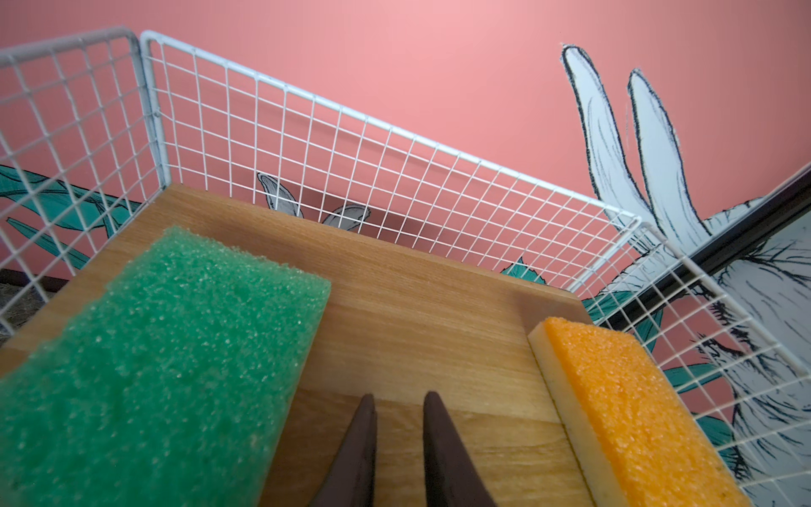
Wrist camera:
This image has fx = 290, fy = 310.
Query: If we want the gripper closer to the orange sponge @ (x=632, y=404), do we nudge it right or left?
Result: Right.
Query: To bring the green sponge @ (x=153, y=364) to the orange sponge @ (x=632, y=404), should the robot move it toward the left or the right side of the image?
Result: Right.
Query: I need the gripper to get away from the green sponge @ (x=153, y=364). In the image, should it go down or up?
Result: Down.
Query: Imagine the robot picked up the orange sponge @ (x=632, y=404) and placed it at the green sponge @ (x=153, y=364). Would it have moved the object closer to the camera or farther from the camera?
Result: Closer.
